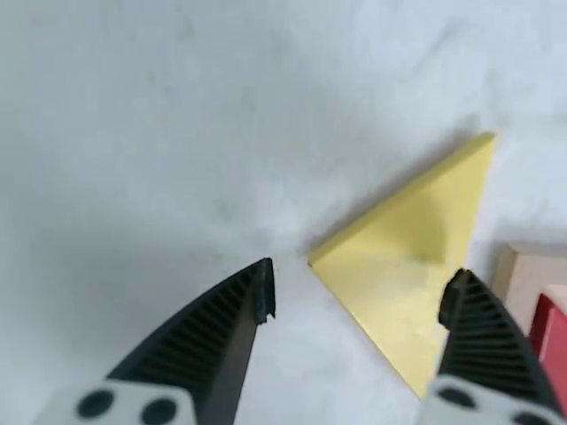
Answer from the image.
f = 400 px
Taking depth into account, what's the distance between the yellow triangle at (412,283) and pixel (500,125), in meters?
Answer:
0.061
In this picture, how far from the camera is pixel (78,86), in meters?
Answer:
0.130
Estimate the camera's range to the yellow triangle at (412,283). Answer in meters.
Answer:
0.144
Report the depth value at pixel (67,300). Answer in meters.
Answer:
0.157
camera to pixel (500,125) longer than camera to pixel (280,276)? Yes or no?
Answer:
No
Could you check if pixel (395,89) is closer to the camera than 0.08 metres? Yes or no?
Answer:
No
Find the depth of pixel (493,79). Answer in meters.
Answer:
0.127
